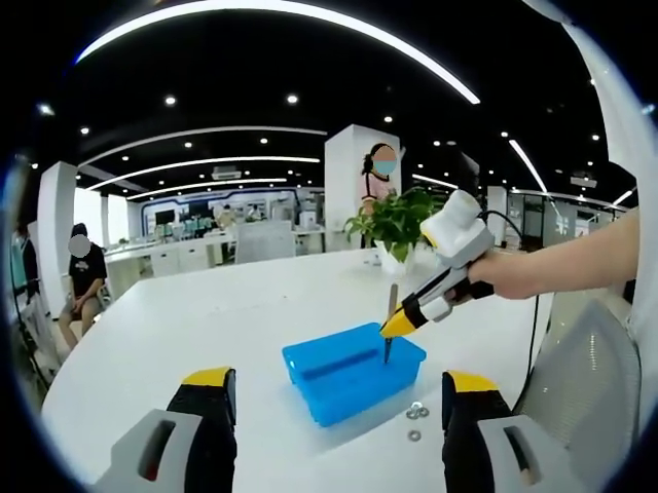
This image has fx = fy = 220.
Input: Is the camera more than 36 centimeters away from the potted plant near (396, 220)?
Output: Yes.
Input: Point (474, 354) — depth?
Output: 31.5 centimeters.
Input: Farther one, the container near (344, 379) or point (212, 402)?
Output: The container near (344, 379).
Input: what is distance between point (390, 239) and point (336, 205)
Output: 288.3 centimeters.
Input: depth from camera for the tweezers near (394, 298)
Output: 27.6 centimeters.
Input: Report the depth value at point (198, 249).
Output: 211.4 centimeters.
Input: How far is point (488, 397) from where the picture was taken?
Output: 6.4 centimeters.
